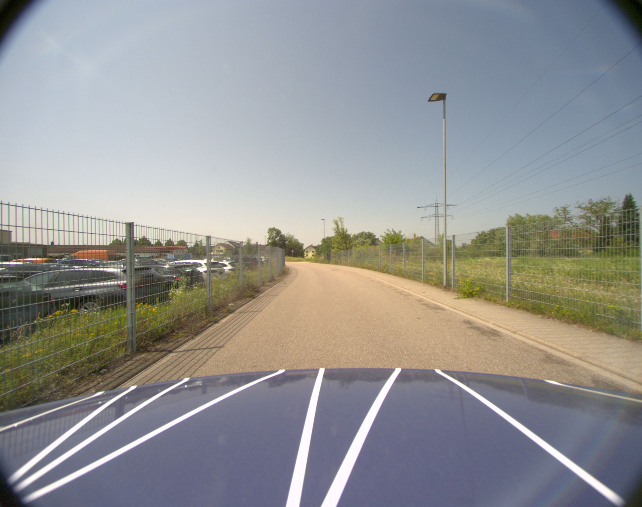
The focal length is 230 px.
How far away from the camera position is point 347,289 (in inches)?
405

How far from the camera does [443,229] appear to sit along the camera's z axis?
8.66 metres

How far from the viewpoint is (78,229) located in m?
2.84

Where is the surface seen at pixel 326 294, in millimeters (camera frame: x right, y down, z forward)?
(159, 1586, 9217)

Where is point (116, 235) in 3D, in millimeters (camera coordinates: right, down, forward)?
(-3086, -308, 3376)

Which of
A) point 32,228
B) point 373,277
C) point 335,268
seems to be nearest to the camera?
point 32,228

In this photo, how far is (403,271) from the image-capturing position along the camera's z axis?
13947mm

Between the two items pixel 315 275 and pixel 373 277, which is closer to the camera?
pixel 373 277

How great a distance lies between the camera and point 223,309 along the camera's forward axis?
6.69 metres

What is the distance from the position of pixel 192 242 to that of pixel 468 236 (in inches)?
324

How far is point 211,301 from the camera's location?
6201 millimetres

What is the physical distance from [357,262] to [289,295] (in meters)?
16.7

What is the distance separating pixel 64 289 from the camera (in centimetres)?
268

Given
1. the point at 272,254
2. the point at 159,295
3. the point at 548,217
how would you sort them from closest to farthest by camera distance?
the point at 159,295 < the point at 272,254 < the point at 548,217

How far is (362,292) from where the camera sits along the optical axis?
958 cm

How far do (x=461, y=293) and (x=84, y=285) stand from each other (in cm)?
930

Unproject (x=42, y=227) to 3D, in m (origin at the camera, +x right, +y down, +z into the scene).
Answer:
(-3.05, -0.31, 2.45)

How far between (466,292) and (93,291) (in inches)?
335

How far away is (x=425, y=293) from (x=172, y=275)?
26.8 ft

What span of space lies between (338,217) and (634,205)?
5643 cm

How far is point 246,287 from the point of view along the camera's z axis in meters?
8.62

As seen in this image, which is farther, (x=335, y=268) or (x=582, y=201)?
(x=582, y=201)

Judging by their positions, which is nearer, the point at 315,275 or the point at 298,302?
the point at 298,302
